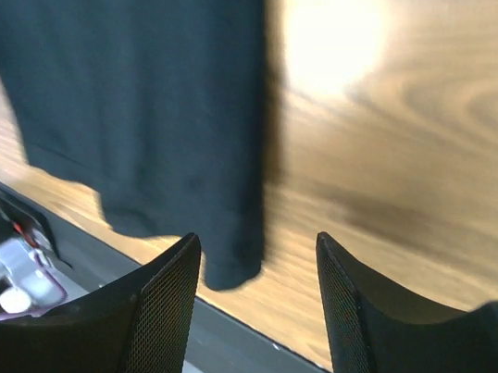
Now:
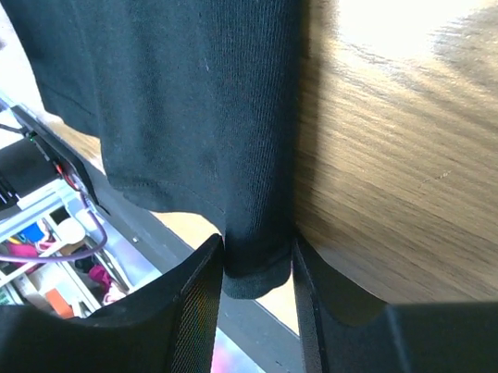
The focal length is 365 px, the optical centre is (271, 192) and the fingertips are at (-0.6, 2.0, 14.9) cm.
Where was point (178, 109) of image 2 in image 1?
[167, 148]
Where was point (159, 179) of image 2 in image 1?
[146, 207]
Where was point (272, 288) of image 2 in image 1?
[246, 279]
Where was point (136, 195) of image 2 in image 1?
[124, 226]
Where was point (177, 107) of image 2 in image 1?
[167, 146]
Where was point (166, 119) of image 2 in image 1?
[156, 156]
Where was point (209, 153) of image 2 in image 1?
[194, 178]
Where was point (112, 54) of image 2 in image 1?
[113, 108]
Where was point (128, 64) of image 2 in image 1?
[128, 115]
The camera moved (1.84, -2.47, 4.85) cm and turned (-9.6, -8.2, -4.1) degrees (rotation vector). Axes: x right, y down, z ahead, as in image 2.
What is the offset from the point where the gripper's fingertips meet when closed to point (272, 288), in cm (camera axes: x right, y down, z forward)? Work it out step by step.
Same point in image 1: (246, 279)
Lens distortion: small
With the camera's turn undone = (246, 279) rotated by (9.6, 8.2, 4.1) degrees = (295, 216)
Parallax in y = 216 - 288 = -72 px
Pixels from centre = 216 - 192 = 24 px
Depth = (focal length * move down - pixels from centre * move ahead) / parallax = (365 * (-2.47) - 24 * 4.85) / (-72) = (-901.55 - 116.4) / (-72) = -1017.95 / (-72) = 14.1 cm
Right of the camera = (x - centre x) * depth / focal length = (272 - 271) * 14.1 / 365 = 0.0 cm
Down from the camera = (y - centre y) * depth / focal length = (288 - 192) * 14.1 / 365 = 3.7 cm
Offset = (right, down, depth) - fingertips = (0.0, 3.7, 14.1) - (-0.6, 2.0, 14.9) = (0.6, 1.7, -0.8) cm
Between the fingers? yes
